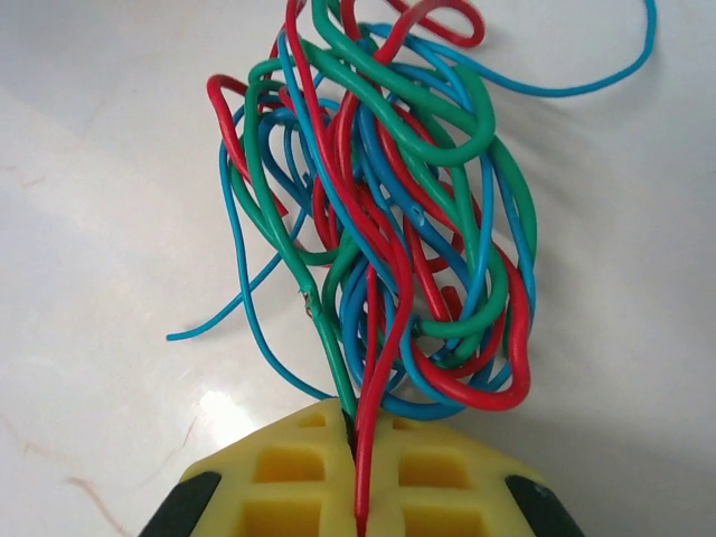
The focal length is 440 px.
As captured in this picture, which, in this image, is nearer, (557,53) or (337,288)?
(337,288)

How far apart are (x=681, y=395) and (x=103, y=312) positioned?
15.2 cm

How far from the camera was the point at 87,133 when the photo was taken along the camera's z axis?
16.3cm

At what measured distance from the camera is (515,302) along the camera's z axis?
3.12 inches

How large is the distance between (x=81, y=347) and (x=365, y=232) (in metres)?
0.108

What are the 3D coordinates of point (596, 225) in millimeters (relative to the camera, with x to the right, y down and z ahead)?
(55, -10, 100)

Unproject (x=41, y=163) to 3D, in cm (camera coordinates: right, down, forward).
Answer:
(-12.0, -4.0, 16.6)

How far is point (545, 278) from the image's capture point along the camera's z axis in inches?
3.93

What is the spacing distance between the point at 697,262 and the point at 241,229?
0.353ft

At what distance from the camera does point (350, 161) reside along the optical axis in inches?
3.24

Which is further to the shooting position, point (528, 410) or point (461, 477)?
point (528, 410)

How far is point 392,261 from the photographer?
0.078 meters

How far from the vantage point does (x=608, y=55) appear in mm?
110

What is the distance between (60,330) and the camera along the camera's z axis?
5.47 inches

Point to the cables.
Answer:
(380, 224)

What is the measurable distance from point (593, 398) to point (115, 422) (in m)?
0.122

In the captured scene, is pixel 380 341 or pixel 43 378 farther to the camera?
pixel 43 378

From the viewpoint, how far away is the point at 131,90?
163 millimetres
